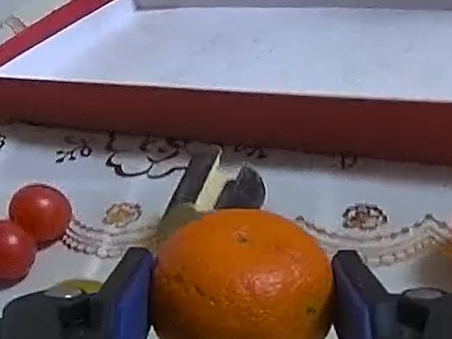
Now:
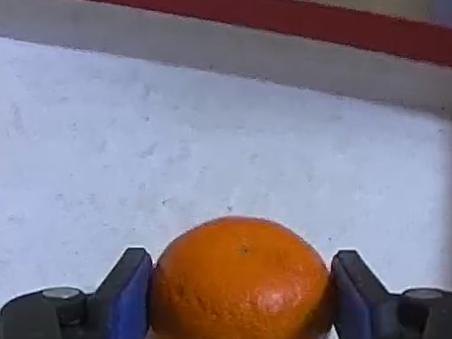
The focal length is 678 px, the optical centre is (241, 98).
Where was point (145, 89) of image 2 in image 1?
[344, 16]
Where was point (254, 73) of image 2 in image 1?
[401, 5]
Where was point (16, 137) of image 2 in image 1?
[279, 37]
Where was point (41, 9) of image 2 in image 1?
out of view
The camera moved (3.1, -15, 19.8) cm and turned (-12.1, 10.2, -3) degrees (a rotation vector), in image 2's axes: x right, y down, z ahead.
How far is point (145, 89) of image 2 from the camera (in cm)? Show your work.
Same point in image 1: (344, 16)
Lens distortion: small
Without the rotation = (344, 16) rotated by (12.1, -10.2, 3) degrees = (232, -131)
Parallax in y = -131 − 89 = -220 px
Pixels from centre = -131 − 98 = -229 px
Depth = (focal length × move down − pixels from centre × move ahead) / parallax = (678 × (-15) − (-229) × 19.8) / (-220) = (-10170 − (-4534.2)) / (-220) = -5635.8 / (-220) = 25.6 cm
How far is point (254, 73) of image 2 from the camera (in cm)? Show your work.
Same point in image 1: (401, 5)
Lens distortion: too large to triangulate
Depth ≈ 25.3 cm
